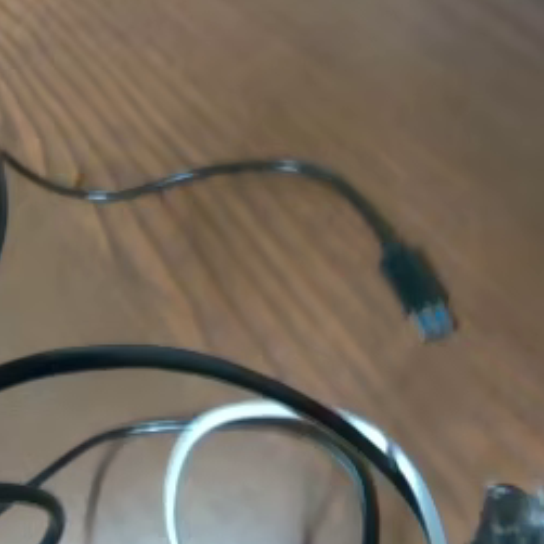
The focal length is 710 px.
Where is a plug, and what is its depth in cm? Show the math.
Position in the image: (406, 269)
Edges: (392, 244), (446, 335)
Apparent size = sqrt((446 - 392)**2 + (335 - 244)**2) = 106 px
Physical size ~ 4.5 cm
Distance = focal length * physical size / apparent size = 710 * 4.5 / 106 = 30.1 cm
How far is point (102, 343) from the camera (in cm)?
34.1
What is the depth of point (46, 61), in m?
0.433
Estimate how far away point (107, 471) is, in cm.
31.6
